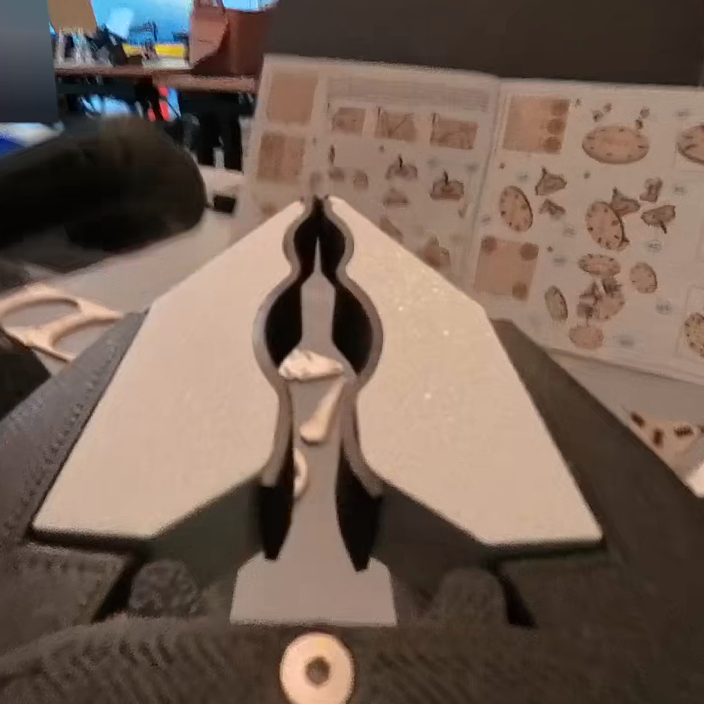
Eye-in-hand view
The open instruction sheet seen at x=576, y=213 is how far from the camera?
Approximately 37.7cm.
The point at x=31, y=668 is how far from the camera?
Approximately 5.4cm.
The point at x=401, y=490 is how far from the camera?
Approximately 7.3cm.
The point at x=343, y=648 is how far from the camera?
Approximately 5.7cm.
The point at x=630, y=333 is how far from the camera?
Approximately 37.2cm.
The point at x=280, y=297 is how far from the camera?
Approximately 9.9cm.
